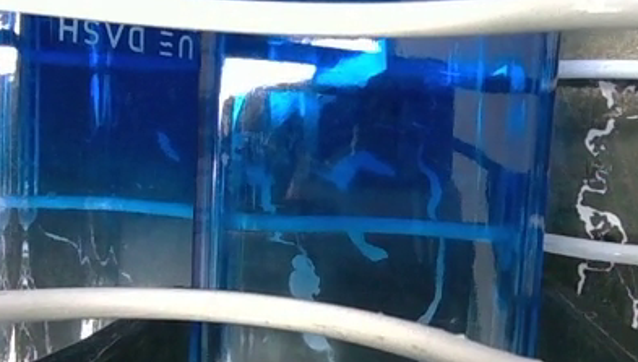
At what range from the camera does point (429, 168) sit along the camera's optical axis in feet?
0.357

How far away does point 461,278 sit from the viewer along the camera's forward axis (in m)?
0.110

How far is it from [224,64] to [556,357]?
0.077 metres

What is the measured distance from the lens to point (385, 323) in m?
0.084

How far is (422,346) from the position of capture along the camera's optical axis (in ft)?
0.268

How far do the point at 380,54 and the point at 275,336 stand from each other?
0.048 metres

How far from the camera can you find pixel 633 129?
165 millimetres

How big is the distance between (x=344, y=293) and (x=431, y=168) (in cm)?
2.4

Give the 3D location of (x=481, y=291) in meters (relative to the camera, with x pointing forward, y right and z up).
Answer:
(0.110, 0.026, -0.018)

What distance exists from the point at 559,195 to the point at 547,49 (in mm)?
73

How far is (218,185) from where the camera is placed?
11.4 centimetres

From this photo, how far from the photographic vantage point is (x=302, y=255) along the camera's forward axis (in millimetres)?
112

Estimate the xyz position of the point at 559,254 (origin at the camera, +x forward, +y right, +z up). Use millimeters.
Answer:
(173, 61, -18)

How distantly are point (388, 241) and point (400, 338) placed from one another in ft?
0.096

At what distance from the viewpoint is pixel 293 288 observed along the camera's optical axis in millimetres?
112

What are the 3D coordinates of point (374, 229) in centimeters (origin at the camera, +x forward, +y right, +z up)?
(11.0, 0.9, -0.8)

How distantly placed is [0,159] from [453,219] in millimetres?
85

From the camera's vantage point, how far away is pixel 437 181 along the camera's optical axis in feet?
0.357
